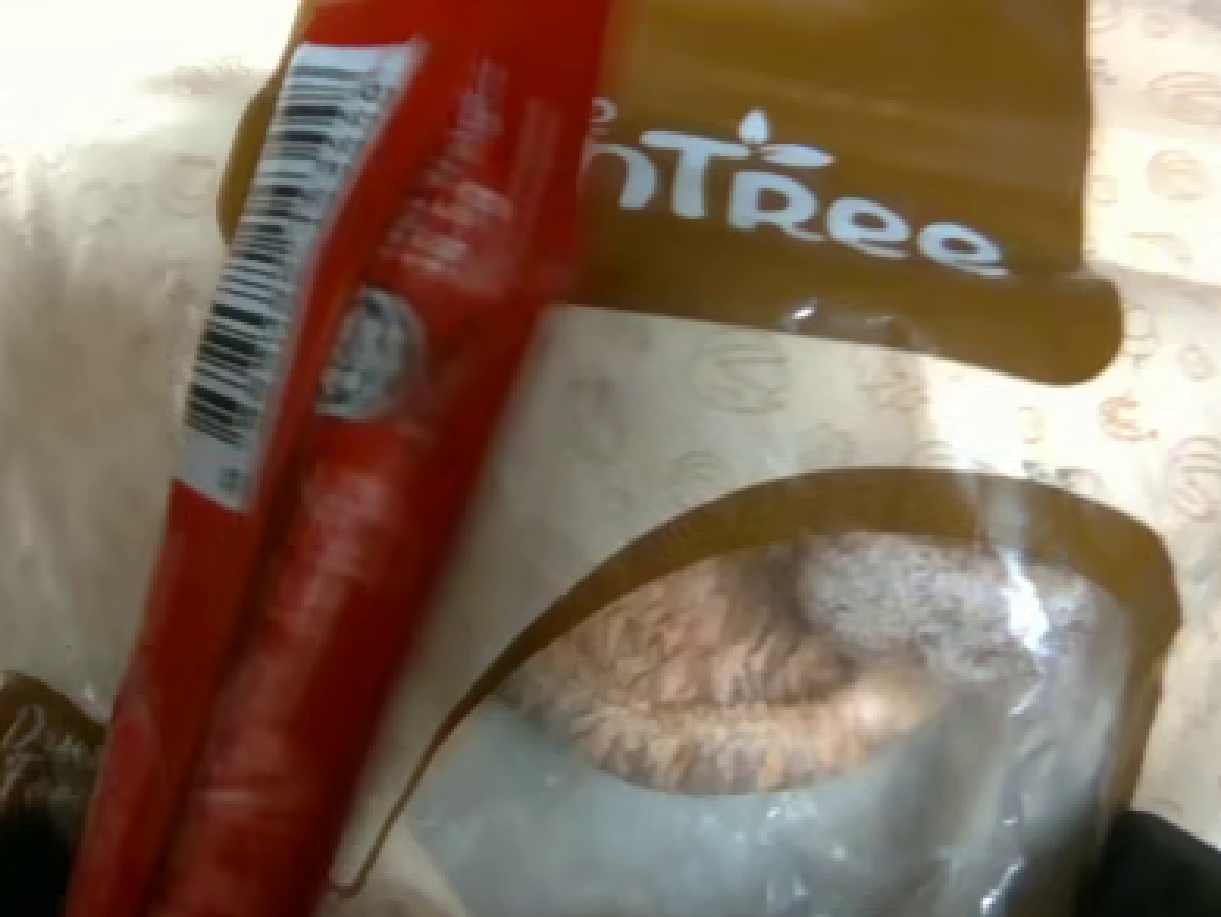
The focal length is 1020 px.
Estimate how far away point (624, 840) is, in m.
0.079
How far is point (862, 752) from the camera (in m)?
0.077
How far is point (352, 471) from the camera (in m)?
0.068
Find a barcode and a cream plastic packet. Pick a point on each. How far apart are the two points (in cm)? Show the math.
Barcode: pixel (339, 82), depth ~ 6.7 cm
Cream plastic packet: pixel (850, 555), depth ~ 7.5 cm
Difference in the image plane ~ 4.8 cm
Depth difference = 7.5 - 6.7 = 0.8 cm
Total distance = sqrt(difference in the image plane**2 + depth difference**2) = sqrt(4.8**2 + 0.8**2) = 4.9 cm
